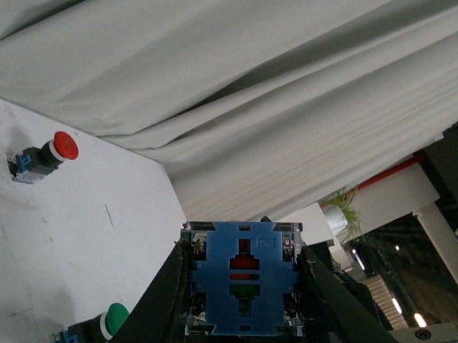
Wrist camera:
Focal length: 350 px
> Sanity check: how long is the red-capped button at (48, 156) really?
8.6 cm
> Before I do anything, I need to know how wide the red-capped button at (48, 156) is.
3.4 cm
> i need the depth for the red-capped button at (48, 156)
42.0 cm
